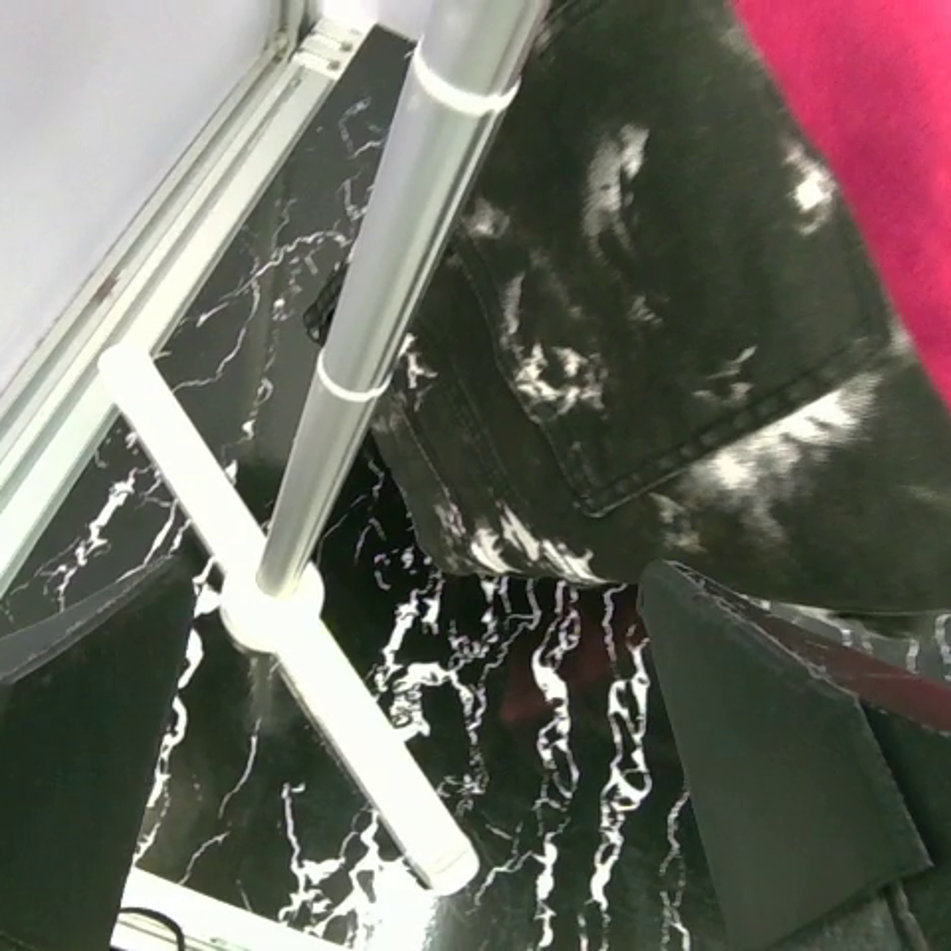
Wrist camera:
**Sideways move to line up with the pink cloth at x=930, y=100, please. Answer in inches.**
7.1 right

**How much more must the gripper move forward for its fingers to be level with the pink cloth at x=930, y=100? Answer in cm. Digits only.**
20.2

